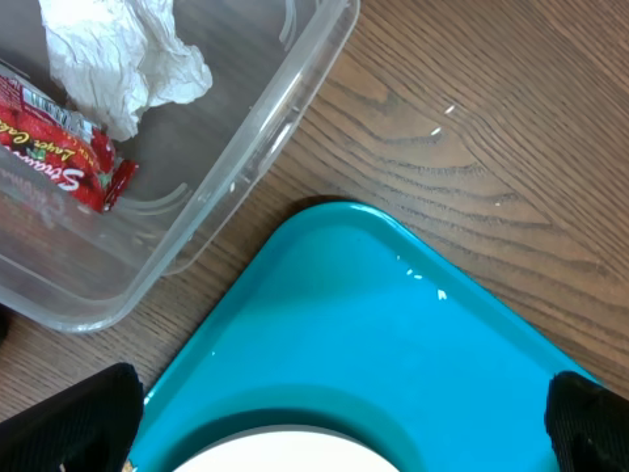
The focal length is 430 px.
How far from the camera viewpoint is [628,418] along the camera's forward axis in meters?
0.07

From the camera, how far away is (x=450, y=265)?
0.806ft

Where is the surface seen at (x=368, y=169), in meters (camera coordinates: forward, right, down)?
(0.244, 0.032, -0.038)

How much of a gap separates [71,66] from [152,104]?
35mm

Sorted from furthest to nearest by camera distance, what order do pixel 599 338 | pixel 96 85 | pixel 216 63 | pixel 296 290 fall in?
1. pixel 599 338
2. pixel 296 290
3. pixel 216 63
4. pixel 96 85

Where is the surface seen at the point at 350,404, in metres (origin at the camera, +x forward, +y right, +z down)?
(0.265, 0.023, 0.106)

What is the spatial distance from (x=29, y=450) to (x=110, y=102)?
16.4 centimetres

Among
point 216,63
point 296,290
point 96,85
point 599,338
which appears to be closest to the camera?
point 96,85

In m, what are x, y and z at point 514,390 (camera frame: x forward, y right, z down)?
(0.272, 0.133, 0.102)

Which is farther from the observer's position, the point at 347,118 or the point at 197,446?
the point at 197,446

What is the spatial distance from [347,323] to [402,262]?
4.9cm

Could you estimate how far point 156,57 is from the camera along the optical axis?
0.615 feet

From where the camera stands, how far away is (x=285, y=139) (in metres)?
0.24

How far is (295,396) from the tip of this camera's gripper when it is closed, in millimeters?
180

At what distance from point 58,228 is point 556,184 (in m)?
0.29

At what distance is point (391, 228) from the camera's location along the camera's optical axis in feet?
0.79

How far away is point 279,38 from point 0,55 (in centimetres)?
13.8

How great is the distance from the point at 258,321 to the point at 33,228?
129 mm

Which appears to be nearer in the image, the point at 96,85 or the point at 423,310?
the point at 96,85

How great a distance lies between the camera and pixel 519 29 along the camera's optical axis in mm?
237

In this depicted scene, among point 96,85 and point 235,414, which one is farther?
point 235,414

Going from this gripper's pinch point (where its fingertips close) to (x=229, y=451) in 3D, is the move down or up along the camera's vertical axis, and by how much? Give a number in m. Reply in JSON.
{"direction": "down", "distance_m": 0.091}

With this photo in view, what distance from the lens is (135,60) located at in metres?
0.19

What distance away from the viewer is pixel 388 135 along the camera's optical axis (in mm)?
242

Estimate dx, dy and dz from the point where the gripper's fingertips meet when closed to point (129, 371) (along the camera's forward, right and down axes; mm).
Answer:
(1, -47, -4)

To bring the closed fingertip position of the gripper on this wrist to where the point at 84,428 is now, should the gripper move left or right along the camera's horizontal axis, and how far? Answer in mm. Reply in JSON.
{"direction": "left", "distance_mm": 47}

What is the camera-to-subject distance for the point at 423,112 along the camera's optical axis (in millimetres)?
241
